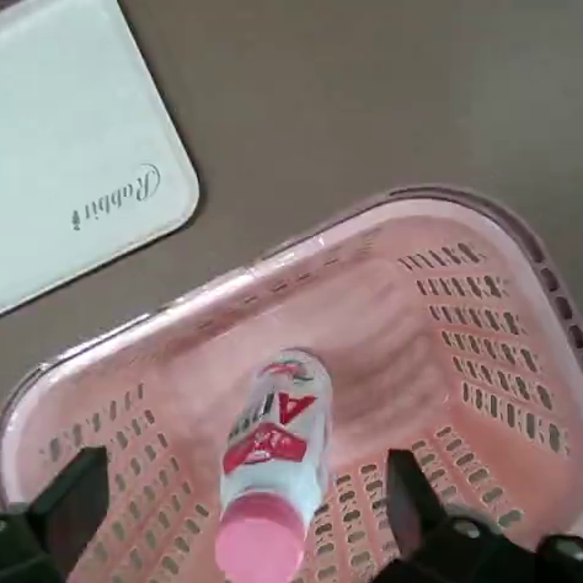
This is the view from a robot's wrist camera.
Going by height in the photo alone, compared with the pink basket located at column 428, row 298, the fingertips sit lower.
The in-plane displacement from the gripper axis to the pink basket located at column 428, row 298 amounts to 119 mm to the right and 27 mm up.
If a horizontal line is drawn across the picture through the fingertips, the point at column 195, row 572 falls below it.
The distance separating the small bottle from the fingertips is 47 mm.
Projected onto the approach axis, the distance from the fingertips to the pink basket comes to 210 mm.
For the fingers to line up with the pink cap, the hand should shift 2 mm to the right.
